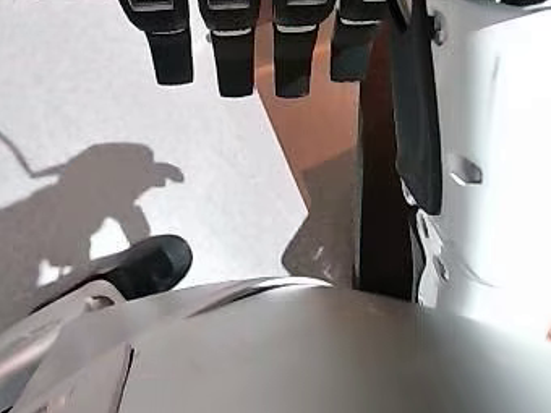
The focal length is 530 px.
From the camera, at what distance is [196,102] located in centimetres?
62.0

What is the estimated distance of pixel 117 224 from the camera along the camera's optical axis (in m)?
0.572

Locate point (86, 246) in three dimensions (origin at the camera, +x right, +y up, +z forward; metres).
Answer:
(-0.200, -0.042, 0.560)

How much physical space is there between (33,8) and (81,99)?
12.2 centimetres

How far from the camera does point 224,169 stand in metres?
0.620

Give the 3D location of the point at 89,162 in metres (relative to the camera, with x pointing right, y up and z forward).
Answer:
(-0.205, 0.048, 0.569)

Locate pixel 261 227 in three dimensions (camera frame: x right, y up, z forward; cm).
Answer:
(-1.7, -2.3, 62.4)

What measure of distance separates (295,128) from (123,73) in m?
0.222

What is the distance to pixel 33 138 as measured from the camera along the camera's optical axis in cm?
55.3

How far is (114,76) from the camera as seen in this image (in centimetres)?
59.0

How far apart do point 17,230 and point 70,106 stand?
144 millimetres

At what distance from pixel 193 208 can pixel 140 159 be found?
82 millimetres

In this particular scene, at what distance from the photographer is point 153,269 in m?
0.547

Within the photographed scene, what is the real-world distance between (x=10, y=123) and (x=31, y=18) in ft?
0.417

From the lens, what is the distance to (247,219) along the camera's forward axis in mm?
620

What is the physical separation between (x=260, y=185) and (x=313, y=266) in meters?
0.114

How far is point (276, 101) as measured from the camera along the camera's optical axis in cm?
65.6

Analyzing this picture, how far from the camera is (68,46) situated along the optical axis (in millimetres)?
577
